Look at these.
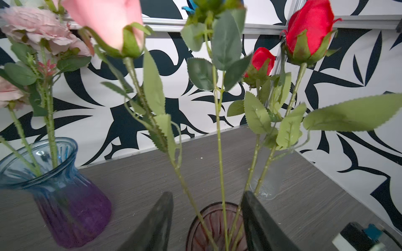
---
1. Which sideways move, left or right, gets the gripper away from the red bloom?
left
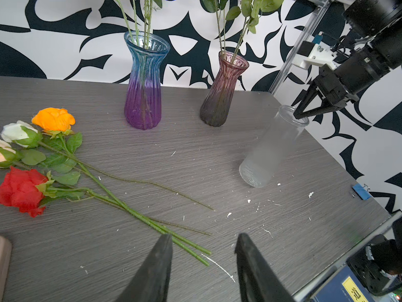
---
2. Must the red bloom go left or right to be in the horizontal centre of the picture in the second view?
right
